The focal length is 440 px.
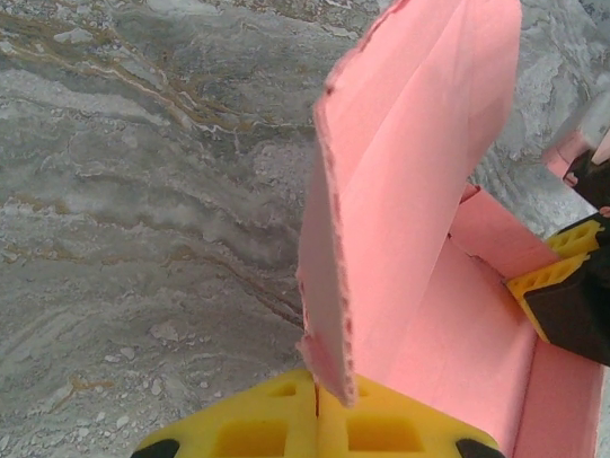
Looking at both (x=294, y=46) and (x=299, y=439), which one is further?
(x=294, y=46)

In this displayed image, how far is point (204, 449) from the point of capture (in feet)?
0.202

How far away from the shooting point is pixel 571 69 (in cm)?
45.3

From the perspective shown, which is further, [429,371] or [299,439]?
[429,371]

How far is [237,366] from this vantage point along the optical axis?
0.185 meters

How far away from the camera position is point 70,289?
6.56 inches

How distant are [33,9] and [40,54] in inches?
0.99

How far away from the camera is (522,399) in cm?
24.0

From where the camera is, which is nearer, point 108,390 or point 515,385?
point 108,390

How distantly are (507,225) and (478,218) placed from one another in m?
0.015

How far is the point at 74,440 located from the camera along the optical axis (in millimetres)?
150

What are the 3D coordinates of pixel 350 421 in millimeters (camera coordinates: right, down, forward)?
(7, 31, 70)

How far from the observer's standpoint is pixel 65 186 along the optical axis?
17.9cm

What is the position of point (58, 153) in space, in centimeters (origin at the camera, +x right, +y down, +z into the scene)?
(-10.2, -3.1, 18.2)

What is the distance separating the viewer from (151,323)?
0.176m

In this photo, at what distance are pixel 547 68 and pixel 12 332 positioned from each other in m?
0.478

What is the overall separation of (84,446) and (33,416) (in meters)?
0.019

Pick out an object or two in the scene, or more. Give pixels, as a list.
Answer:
- paper box [427,218]
